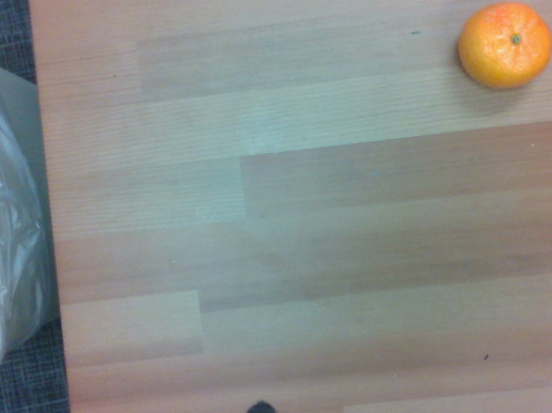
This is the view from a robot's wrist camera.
Looking through the camera, the spot at (454,118) is about 15.9 inches away.
Judging by eye, the spot at (130,407) is 16.3 inches from the camera.
Judging by eye, the spot at (446,361) is 15.8 inches from the camera.
